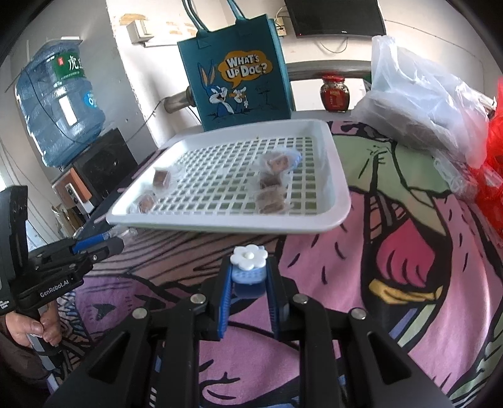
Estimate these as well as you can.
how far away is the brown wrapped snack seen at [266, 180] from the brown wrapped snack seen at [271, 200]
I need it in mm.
Around 38 millimetres

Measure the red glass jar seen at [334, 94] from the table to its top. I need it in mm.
Around 90 millimetres

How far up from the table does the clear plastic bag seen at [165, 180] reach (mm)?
Around 43 millimetres

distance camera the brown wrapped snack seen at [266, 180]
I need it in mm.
Around 208 millimetres

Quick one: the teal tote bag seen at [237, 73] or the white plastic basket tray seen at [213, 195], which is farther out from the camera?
The teal tote bag

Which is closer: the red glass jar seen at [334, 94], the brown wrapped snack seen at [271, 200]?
The brown wrapped snack

